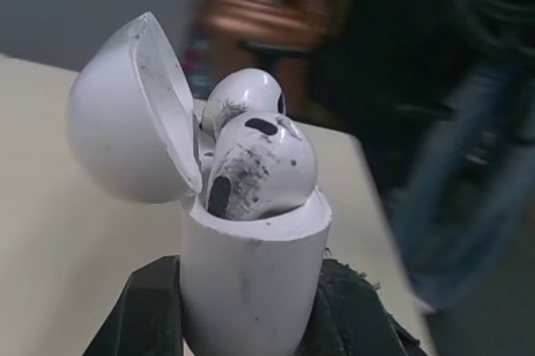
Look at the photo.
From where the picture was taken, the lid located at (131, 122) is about 7 cm away.
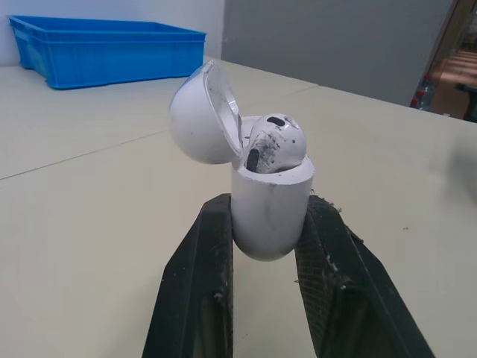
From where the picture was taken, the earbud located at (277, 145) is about 7 cm away.
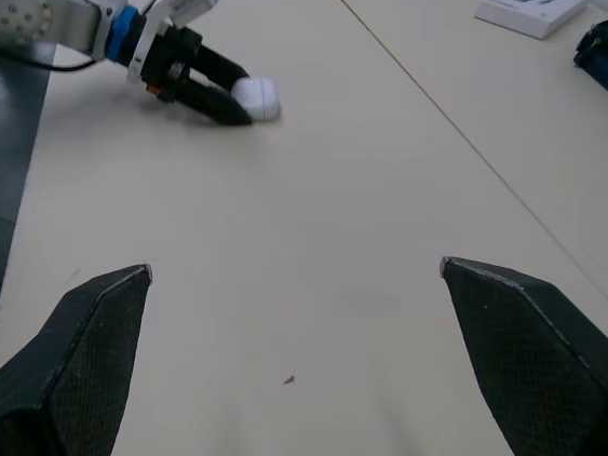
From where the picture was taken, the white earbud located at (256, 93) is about 40 cm away.
